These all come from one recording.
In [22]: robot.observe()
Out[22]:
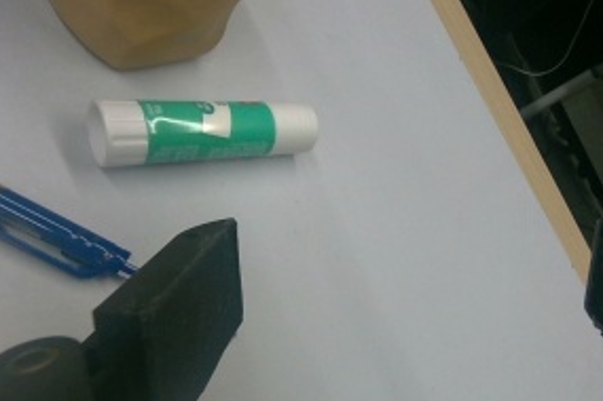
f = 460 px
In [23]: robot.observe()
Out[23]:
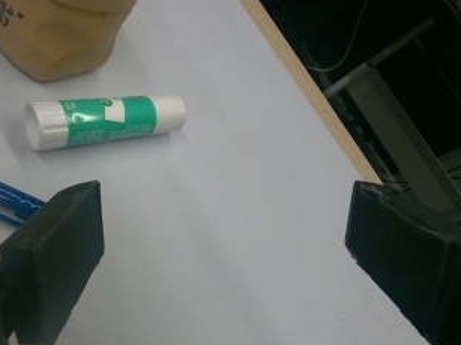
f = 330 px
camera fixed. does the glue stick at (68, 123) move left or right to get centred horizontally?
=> right
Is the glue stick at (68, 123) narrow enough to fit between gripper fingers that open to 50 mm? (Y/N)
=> Y
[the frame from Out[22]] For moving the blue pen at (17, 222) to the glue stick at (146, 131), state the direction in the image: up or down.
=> up
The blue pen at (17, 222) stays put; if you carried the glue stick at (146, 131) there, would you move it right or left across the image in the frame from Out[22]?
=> left
